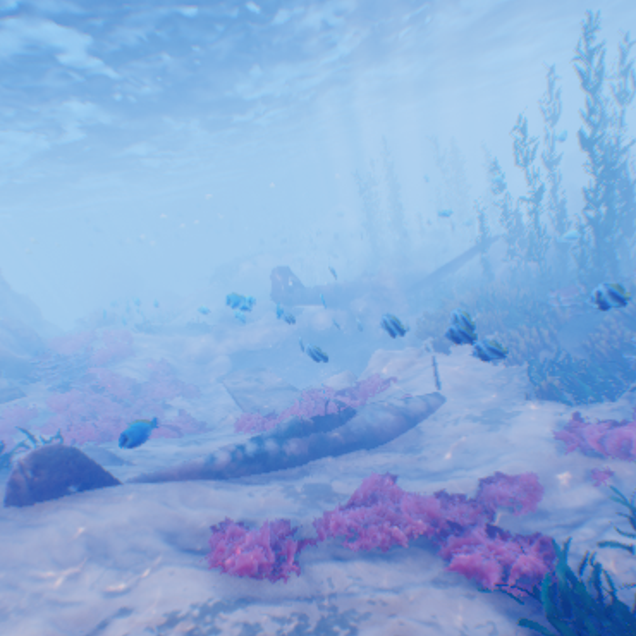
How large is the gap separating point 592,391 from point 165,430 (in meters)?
11.1

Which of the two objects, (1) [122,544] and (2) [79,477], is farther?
(2) [79,477]

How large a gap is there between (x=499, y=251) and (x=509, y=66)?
2465 centimetres

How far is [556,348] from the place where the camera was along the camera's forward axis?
1465 cm

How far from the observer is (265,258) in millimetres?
45227

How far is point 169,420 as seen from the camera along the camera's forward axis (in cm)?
1975

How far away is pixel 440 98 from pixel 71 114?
3739 cm

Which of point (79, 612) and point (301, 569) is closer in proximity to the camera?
point (79, 612)

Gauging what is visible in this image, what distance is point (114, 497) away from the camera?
30.3ft

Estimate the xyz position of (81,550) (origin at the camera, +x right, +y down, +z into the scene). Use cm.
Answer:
(-359, 355, 784)

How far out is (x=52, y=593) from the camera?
706 cm

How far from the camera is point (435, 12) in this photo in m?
27.7

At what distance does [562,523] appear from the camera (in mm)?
8494

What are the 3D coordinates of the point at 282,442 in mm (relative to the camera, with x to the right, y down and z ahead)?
(-783, 2775, 11720)

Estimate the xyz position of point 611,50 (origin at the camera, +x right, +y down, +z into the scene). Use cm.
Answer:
(2580, -2304, 5301)

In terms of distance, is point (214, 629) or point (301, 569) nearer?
point (214, 629)

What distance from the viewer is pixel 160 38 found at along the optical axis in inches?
856

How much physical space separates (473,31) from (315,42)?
36.0 ft

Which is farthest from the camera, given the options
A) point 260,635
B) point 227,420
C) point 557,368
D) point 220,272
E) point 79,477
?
point 220,272

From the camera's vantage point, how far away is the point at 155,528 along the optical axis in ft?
27.7

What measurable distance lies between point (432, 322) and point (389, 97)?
32.0 meters

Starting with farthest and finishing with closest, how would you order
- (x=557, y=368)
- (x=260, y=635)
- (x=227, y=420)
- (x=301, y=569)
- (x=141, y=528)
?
1. (x=227, y=420)
2. (x=557, y=368)
3. (x=141, y=528)
4. (x=301, y=569)
5. (x=260, y=635)

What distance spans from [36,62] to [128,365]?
11.6 metres
